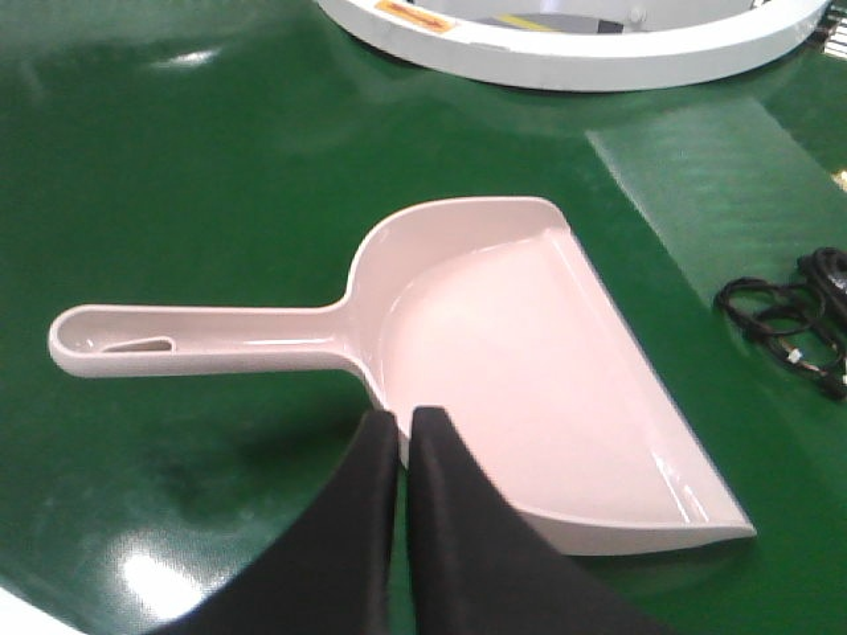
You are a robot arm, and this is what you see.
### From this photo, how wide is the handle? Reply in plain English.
A gripper closing on the handle needs an opening of about 3.0 cm.

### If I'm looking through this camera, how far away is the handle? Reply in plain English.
The estimated depth of the handle from the camera is 27.3 cm.

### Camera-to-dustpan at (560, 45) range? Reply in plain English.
In camera coordinates, the dustpan at (560, 45) has a depth of 54.7 cm.

